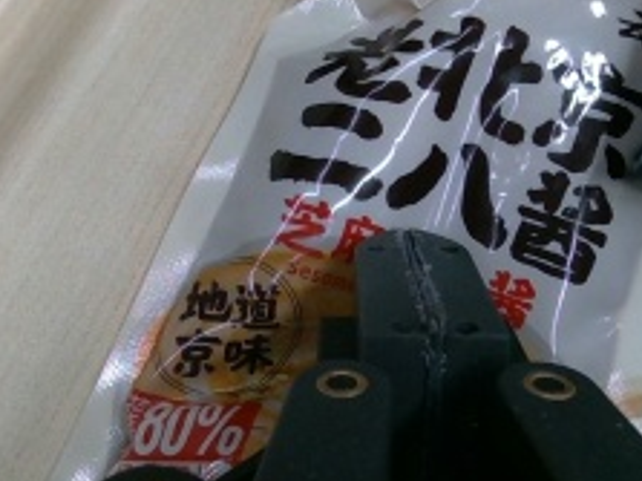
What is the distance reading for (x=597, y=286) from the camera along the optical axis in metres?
0.10

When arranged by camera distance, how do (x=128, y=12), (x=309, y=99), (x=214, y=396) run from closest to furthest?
(x=214, y=396) < (x=309, y=99) < (x=128, y=12)

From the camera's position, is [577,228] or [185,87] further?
[185,87]

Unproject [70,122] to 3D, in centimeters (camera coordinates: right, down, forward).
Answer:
(-4.7, -2.2, 12.1)

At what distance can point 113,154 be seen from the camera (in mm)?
120

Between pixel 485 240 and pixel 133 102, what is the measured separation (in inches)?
2.90

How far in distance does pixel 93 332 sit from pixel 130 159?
0.108 feet

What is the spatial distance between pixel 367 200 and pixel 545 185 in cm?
3.3

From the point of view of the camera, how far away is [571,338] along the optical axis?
0.309 ft

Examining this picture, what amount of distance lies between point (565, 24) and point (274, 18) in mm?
62

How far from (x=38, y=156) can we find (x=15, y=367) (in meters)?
0.04

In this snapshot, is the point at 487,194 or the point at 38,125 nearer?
the point at 487,194

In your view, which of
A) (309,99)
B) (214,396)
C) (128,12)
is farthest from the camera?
(128,12)

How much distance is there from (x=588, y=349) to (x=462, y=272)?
0.04m

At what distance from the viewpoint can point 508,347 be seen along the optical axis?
7.1 centimetres

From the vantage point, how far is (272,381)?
0.287 feet

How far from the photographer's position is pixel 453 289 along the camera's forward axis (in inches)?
3.10

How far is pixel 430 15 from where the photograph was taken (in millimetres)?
97

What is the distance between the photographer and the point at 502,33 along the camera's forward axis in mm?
93

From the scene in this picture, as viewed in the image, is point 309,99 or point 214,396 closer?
point 214,396

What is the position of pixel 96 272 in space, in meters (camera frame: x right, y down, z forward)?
(-0.039, 0.006, 0.112)

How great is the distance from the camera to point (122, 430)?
0.10 metres

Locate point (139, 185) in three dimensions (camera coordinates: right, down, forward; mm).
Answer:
(-33, -10, 118)
